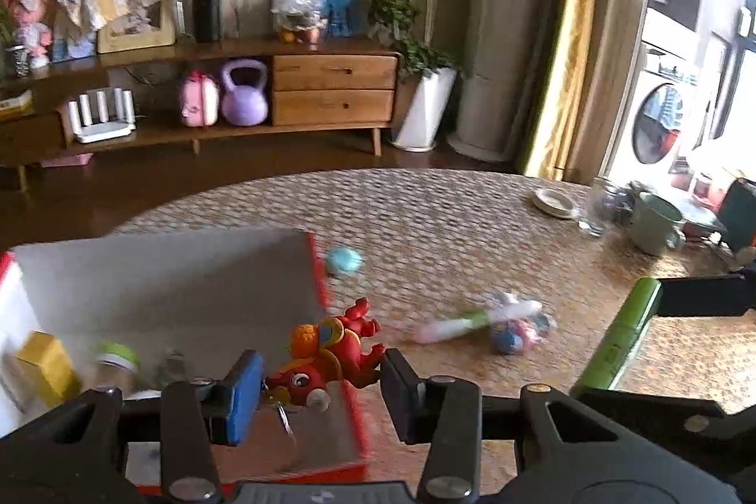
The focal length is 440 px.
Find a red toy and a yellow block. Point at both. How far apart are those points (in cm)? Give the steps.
Red toy: at (326, 350), depth ~ 15.4 cm
Yellow block: at (44, 362), depth ~ 27.5 cm
Offset in the image plane ~ 21.5 cm
Depth offset = 27.5 - 15.4 = 12.1 cm
Distance = sqrt(offset in the image plane**2 + depth offset**2) = sqrt(21.5**2 + 12.1**2) = 24.7 cm
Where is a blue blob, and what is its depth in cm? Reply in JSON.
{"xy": [343, 260], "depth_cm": 47.8}
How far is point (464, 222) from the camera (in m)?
0.588
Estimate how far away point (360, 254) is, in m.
0.517
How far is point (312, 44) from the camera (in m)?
1.634
